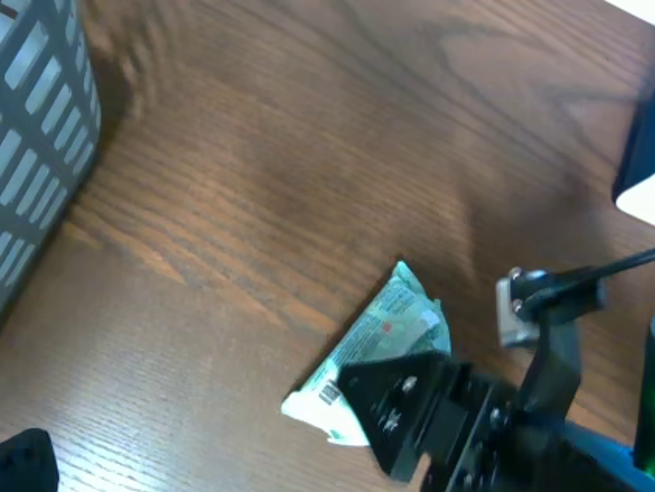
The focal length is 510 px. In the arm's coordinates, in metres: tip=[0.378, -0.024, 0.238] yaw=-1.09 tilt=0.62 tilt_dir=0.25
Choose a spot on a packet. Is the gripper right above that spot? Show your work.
Packet: at (391, 326)
Where the gripper would land: (228, 383)
Error right in the image ~ 0.100 m
Error up in the image ~ 0.038 m
Image right, in the arm's axes = (cos(yaw), sin(yaw)) = (cos(-1.09), sin(-1.09)) = (0.462, -0.887)
Image up, in the arm's axes = (-sin(yaw), cos(yaw)) = (0.887, 0.462)
Move = error right * image right + error up * image up = 0.100 * (0.462, -0.887) + 0.038 * (0.887, 0.462) = (0.080, -0.071) m
Goal = tip + move = (0.378, -0.024) + (0.080, -0.071) = (0.458, -0.095) m
Length of the move = sqrt(0.080**2 + (-0.071)**2) = 0.107 m
Lined up (within 0.02 m)? 0.107 >= 0.02, so no
